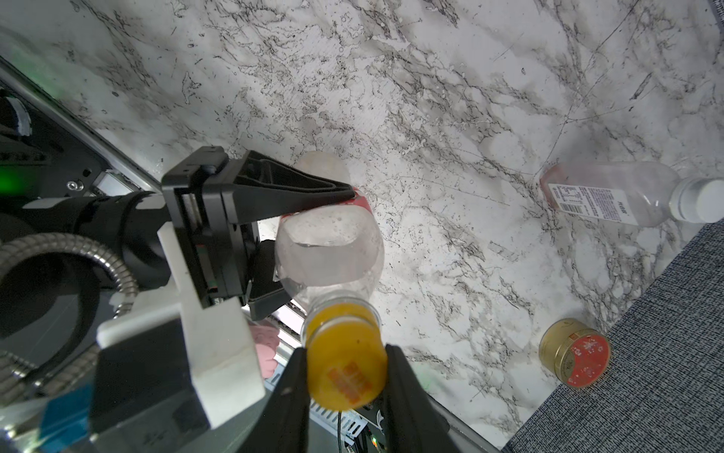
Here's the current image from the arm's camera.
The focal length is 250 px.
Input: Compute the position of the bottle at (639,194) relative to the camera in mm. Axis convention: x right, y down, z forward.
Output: 303, -25, 267
